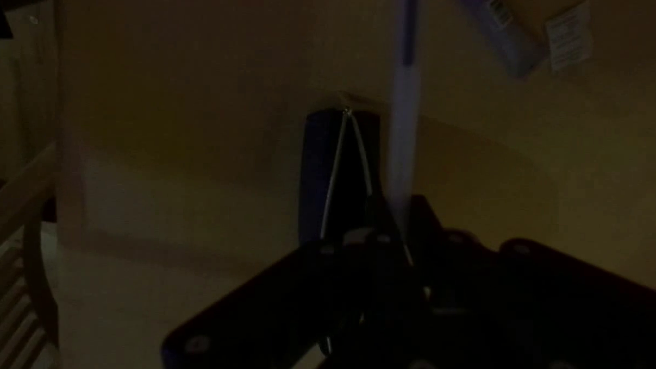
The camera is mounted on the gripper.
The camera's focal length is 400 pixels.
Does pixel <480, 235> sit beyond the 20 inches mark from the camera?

Nope.

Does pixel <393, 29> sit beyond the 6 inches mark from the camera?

Yep.

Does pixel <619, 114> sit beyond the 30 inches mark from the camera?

Nope.

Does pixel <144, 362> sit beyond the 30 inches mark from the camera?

Nope.

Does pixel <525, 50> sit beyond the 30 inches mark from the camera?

Nope.

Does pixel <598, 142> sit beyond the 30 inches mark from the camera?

Nope.

